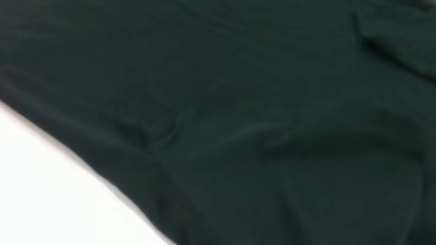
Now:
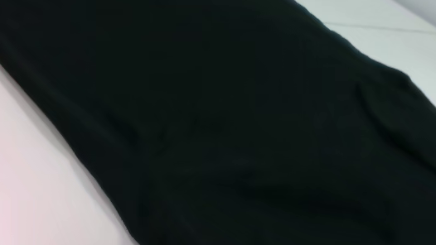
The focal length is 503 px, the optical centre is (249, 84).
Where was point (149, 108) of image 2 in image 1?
[221, 125]
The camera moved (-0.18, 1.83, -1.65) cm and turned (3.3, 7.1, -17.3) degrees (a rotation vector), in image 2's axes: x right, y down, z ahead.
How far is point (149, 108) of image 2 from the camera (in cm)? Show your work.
Match in image 1: (221, 125)
Lens distortion: small
Corrected for the turn = (221, 125) rotated by (-3.3, -7.1, 17.3) degrees = (143, 135)
Shift in y = 135 − 108 = 27 px
Pixels from centre = 135 − 84 = 51 px
Depth = (focal length × move down − pixels from centre × move ahead) / shift = (503 × 1.83 − 51 × (-1.65)) / 27 = (920.49 − (-84.15)) / 27 = 1004.64 / 27 = 37.2 cm
